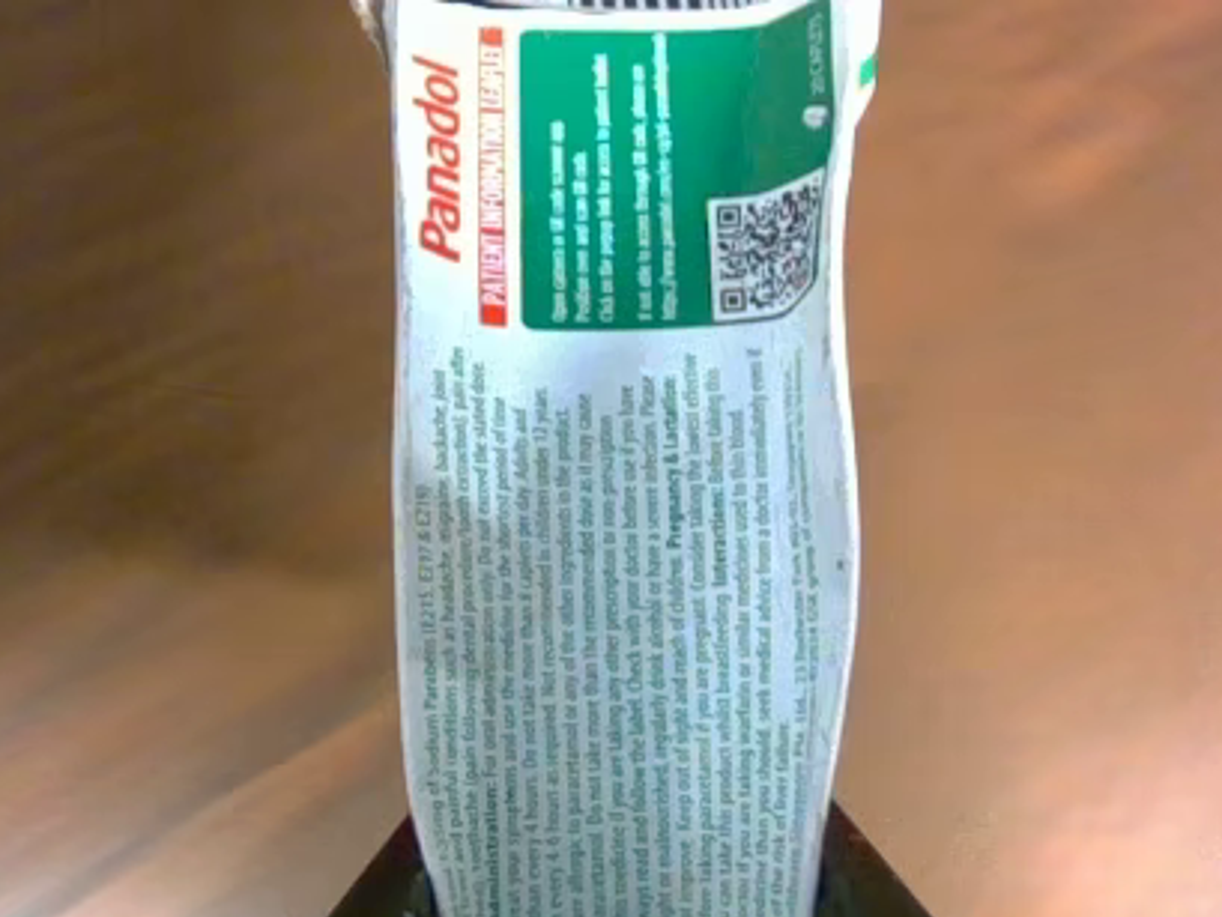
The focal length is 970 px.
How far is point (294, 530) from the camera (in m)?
0.182
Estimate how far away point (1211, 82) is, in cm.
37.8
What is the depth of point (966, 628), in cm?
28.2
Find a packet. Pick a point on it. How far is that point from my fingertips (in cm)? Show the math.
Where the fingertips would meet: pixel (604, 889), depth ≈ 9.5 cm
Packet: pixel (631, 536), depth ≈ 7.6 cm
Forward = object depth - fingertip depth = 7.6 - 9.5 = -1.9 cm
Right of the fingertips ≈ 0.2 cm
Down from the fingertips ≈ -3.5 cm
Straight-line distance = √(forward² + right² + down²) = √((-1.9)² + 0.2² + (-3.5)²) = 4.0 cm
